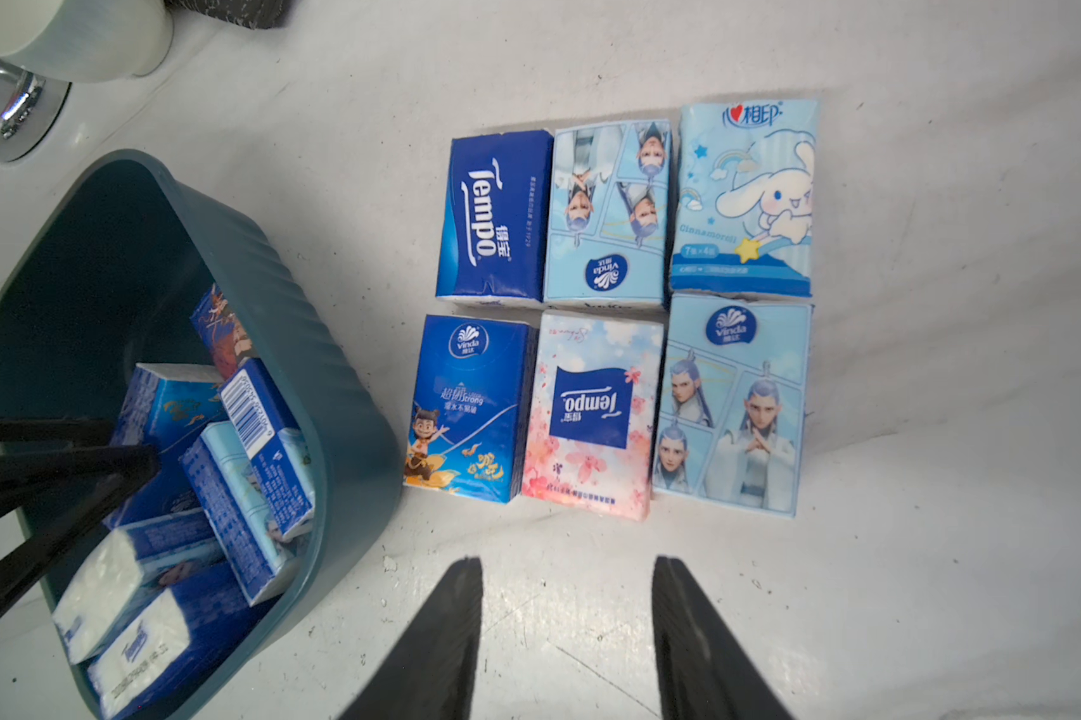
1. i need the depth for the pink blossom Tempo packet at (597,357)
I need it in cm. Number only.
17.5
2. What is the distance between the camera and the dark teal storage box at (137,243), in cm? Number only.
25.7
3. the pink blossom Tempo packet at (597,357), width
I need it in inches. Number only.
2.0
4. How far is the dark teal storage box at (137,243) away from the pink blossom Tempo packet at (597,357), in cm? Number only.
29.0
